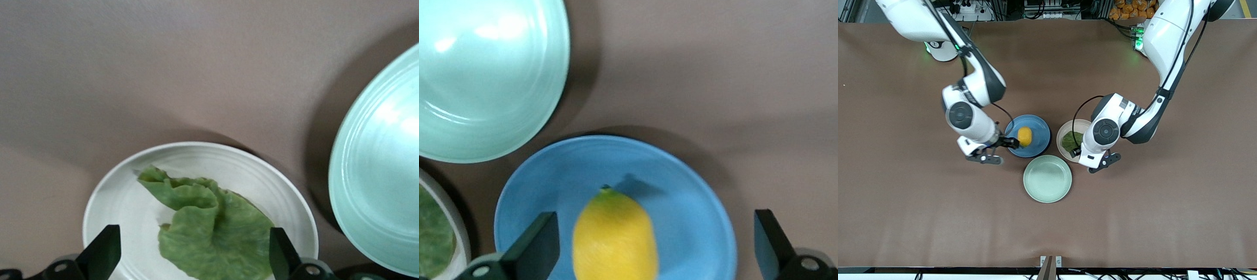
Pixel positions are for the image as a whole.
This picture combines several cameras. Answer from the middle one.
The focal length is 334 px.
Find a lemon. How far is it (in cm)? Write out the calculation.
Location: (616, 247)
Endpoints: (572, 242), (655, 242)
Size in pixels = 655 − 572 = 83 px
Physical size ≈ 5.9 cm
Depth = focal length × physical size ÷ size in pixels = 334 × 5.9 ÷ 83 = 23.7 cm
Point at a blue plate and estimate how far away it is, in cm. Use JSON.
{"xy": [699, 217], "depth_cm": 25.7}
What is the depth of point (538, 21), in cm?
24.0
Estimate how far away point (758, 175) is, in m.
0.26
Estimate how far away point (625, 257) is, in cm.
22.3
